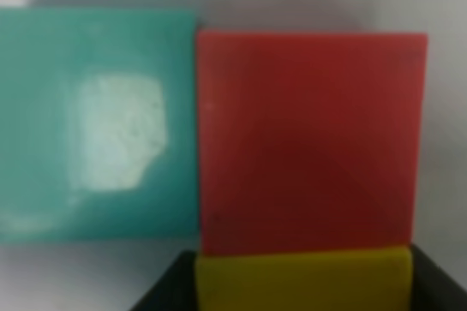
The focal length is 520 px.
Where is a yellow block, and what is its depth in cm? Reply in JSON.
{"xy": [304, 296], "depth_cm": 10.5}
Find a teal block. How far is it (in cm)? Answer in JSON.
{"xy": [95, 158], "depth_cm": 9.9}
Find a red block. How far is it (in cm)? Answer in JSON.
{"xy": [308, 142], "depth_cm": 10.0}
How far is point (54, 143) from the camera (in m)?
0.10
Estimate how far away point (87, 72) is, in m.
0.10
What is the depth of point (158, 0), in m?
0.12
